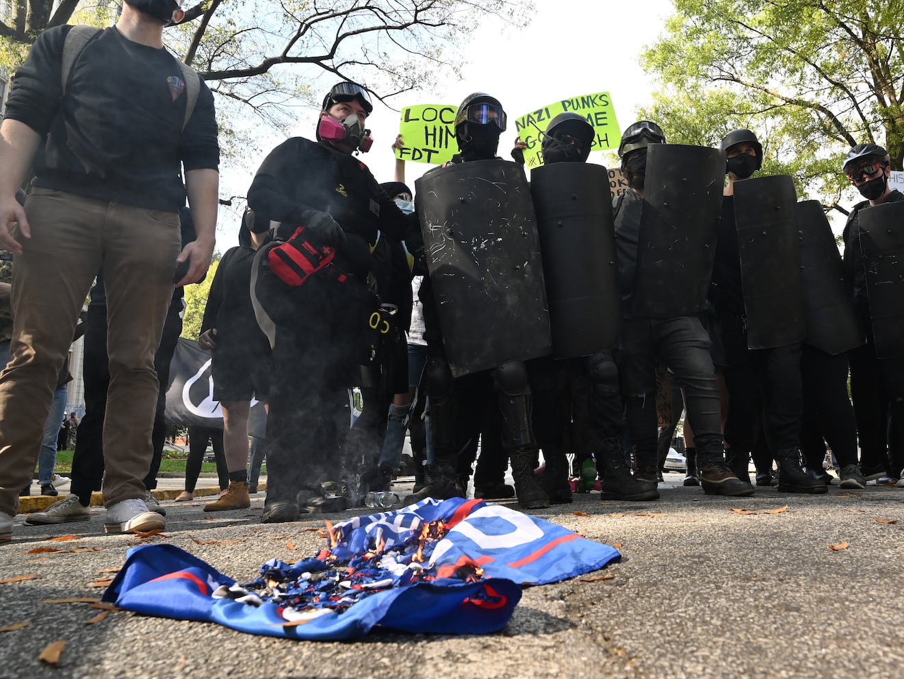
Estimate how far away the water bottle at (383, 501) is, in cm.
392.6
